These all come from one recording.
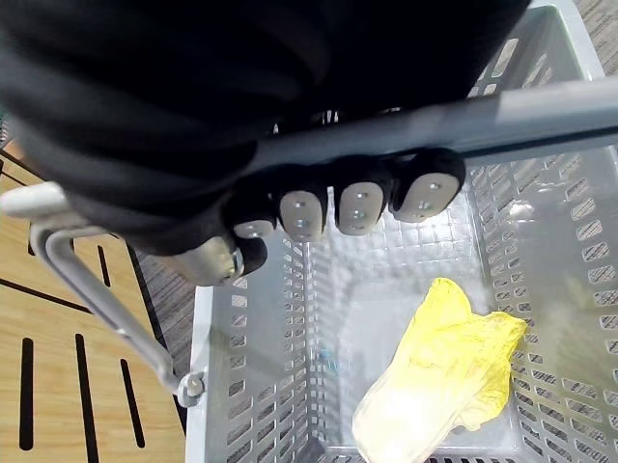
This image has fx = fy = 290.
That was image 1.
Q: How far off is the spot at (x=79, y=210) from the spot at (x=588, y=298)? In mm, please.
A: 262 mm
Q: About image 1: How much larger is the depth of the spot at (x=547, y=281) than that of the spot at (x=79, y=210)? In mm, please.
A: 152 mm
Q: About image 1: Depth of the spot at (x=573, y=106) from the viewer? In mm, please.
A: 80 mm
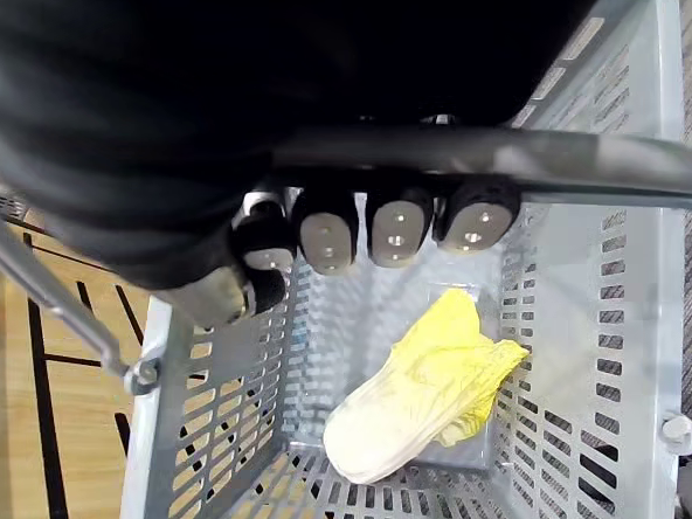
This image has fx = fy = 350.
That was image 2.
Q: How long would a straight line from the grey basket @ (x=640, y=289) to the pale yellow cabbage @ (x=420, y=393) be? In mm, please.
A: 185 mm
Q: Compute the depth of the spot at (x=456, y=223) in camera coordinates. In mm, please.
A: 84 mm
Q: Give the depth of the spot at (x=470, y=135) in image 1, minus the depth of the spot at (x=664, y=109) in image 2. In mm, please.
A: -81 mm
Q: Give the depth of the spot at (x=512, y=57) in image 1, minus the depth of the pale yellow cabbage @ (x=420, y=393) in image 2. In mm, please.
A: -84 mm
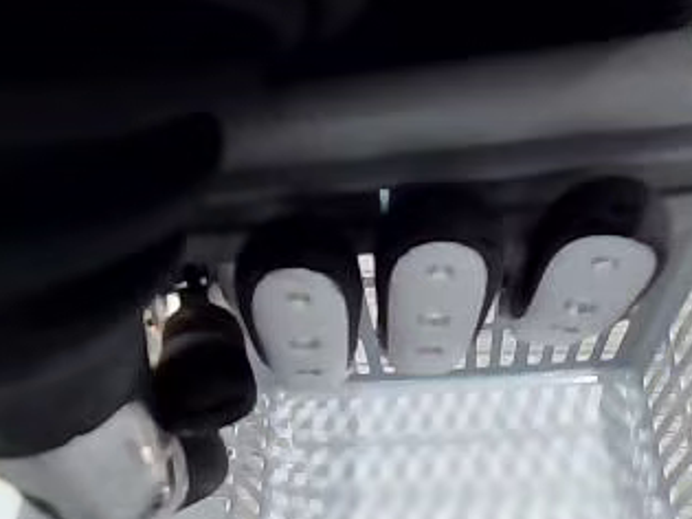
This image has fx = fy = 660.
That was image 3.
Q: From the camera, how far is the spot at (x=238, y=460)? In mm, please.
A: 332 mm
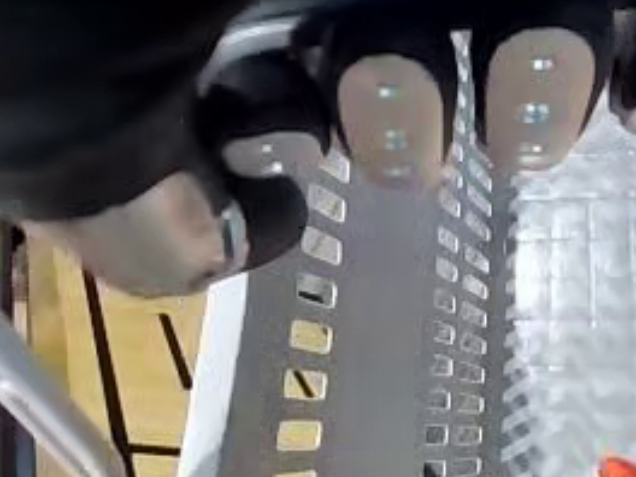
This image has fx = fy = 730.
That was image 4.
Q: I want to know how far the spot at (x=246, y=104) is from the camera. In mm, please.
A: 91 mm
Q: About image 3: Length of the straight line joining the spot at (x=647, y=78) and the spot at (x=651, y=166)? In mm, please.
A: 11 mm
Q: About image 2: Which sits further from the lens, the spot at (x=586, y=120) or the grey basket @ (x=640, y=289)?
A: the spot at (x=586, y=120)
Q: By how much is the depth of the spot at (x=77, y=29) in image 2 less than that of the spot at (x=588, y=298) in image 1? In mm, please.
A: 145 mm
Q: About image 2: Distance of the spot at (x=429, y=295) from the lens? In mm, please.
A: 356 mm
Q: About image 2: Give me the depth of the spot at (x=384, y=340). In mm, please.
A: 350 mm
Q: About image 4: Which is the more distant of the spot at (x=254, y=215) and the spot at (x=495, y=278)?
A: the spot at (x=495, y=278)
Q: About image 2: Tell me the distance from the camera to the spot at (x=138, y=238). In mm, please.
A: 59 mm
